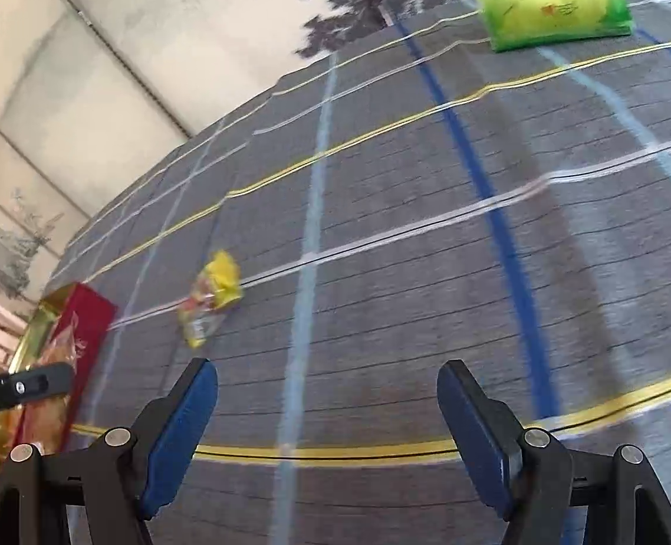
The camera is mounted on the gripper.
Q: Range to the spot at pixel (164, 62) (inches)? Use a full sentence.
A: Measured from the camera, the spot at pixel (164, 62) is 23.2 in away.
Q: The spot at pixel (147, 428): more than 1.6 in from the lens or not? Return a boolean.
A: True
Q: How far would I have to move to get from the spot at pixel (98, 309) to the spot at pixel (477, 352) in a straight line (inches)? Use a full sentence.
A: The direct distance between the spot at pixel (98, 309) and the spot at pixel (477, 352) works out to 13.3 in.
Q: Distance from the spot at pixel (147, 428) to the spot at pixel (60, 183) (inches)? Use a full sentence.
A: distance from the spot at pixel (60, 183) to the spot at pixel (147, 428) is roughly 43.9 in
